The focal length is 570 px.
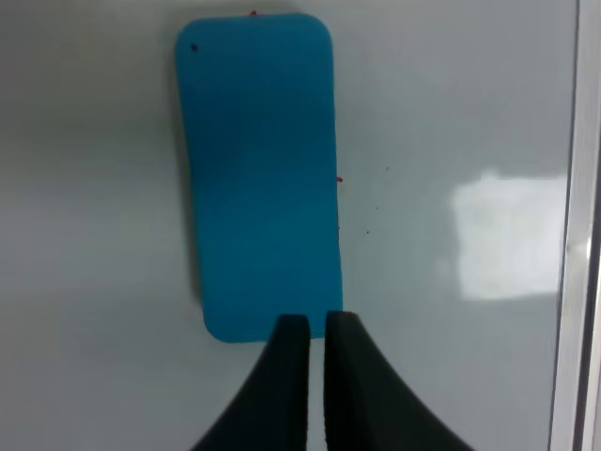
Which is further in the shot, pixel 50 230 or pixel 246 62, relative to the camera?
pixel 50 230

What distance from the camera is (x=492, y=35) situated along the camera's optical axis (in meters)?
0.195

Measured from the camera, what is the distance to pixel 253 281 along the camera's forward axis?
0.668 feet

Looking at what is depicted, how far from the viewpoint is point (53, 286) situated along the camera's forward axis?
0.686 ft

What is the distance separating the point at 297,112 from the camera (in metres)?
0.189

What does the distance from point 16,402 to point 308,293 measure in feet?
0.390

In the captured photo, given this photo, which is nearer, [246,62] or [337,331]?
[337,331]

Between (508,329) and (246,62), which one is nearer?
(246,62)

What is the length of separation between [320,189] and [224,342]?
0.069m

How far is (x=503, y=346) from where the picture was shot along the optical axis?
8.63 inches

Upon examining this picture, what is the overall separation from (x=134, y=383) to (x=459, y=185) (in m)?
0.141

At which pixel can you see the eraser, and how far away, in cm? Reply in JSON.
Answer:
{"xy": [258, 178], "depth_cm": 19.4}

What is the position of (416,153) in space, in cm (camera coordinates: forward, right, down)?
(20.3, 4.0, -2.6)

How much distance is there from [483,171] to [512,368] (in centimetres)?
7.8

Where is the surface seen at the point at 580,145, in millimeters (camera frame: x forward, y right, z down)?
(204, 98, -29)

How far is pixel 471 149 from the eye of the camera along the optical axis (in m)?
0.203

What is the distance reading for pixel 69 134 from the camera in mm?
199

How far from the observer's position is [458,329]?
0.713ft
